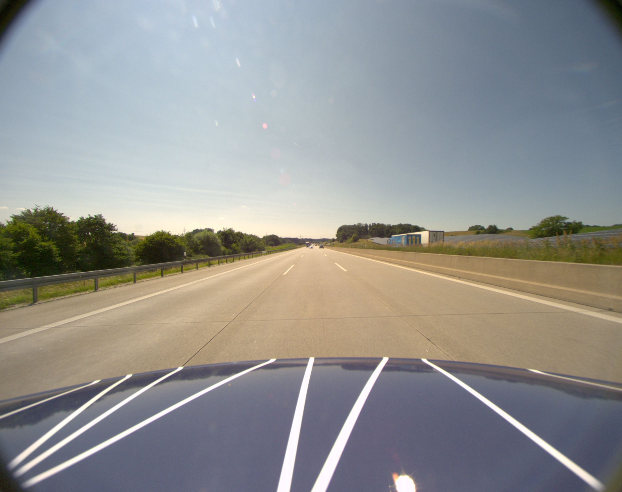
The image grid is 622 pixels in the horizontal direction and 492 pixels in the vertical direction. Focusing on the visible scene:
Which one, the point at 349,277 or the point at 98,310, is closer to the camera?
the point at 98,310

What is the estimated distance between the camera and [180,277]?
13183mm

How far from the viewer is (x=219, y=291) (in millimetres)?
8610

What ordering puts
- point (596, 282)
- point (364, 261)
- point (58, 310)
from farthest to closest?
point (364, 261) > point (58, 310) > point (596, 282)

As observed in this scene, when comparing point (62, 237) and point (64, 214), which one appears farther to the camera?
point (64, 214)

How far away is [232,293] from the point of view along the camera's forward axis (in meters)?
8.07

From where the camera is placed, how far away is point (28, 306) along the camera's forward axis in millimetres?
7368

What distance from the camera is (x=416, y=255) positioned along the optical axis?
43.0 feet

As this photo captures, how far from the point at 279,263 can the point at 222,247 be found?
171ft

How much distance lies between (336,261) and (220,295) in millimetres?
14667

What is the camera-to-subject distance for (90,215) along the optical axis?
4028 cm

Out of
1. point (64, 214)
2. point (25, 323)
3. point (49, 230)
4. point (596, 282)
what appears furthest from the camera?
point (64, 214)

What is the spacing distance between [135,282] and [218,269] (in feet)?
20.2

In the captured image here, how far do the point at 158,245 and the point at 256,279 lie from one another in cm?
4360

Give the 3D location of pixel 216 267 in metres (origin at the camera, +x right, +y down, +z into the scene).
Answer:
(-8.37, 1.65, 19.16)

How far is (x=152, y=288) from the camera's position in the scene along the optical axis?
9674mm

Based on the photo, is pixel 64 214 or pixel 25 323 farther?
pixel 64 214

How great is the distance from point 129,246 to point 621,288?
77988mm

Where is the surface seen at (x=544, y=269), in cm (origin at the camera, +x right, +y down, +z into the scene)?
(618, 55, 581)

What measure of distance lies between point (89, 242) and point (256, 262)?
46756mm

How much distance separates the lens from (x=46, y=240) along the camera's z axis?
108ft

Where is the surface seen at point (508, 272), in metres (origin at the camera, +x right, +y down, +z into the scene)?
(6.18, 0.76, 6.89)

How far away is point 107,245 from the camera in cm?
4313
